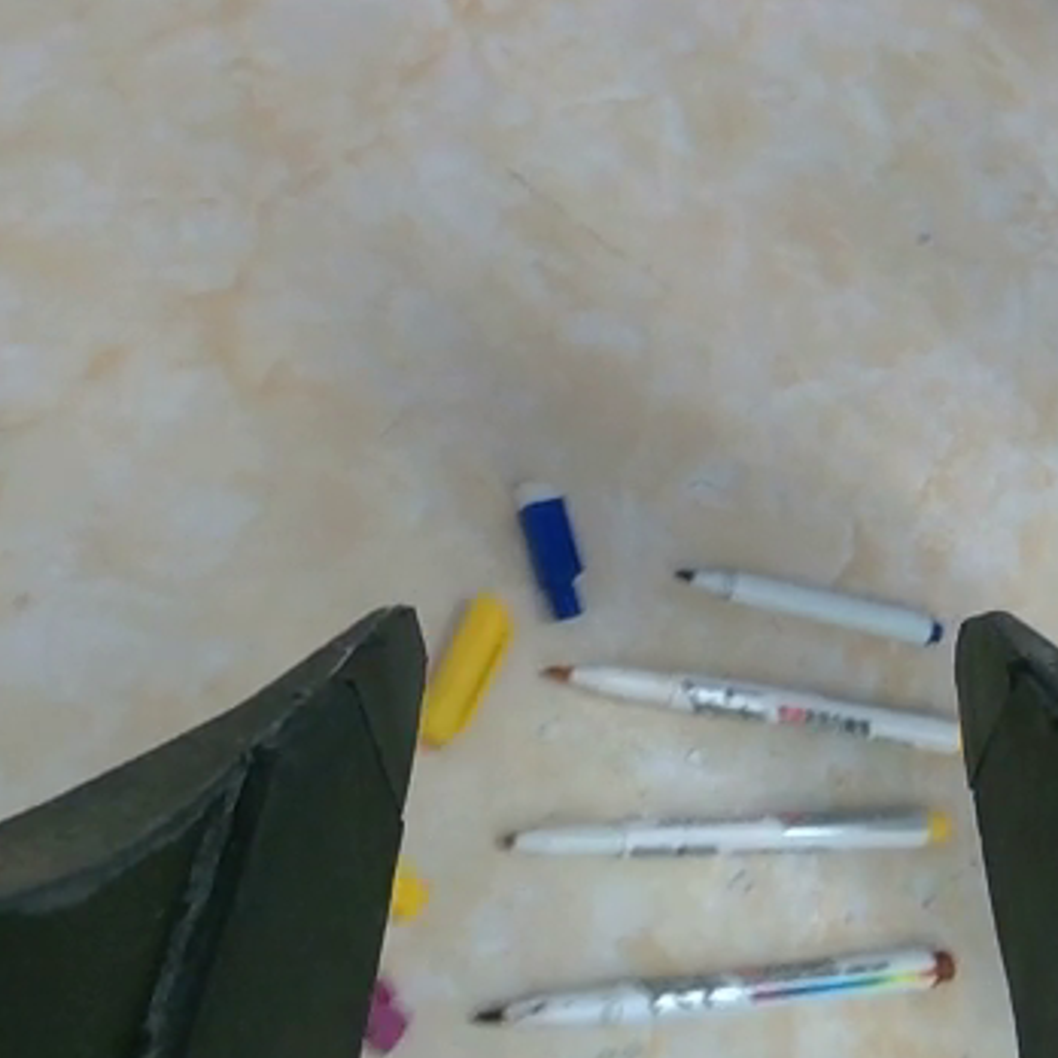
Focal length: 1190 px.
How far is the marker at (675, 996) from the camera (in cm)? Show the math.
True size ≈ 13.4 cm
Endpoints: (475, 1019), (953, 965)
Size in the image = √((953 - 475)² + (1019 - 965)²) = 481 px
Distance = focal length · true size / size in the image = 1190 · 13.4 / 481 = 33.2 cm
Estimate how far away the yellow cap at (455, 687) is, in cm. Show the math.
True size ≈ 4.1 cm
Endpoints: (428, 742), (499, 601)
Size in the image = √((499 - 428)² + (742 - 601)²) = 158 px
Distance = focal length · true size / size in the image = 1190 · 4.1 / 158 = 30.9 cm
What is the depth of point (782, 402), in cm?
39.0
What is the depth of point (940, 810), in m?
0.361
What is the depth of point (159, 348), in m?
0.325
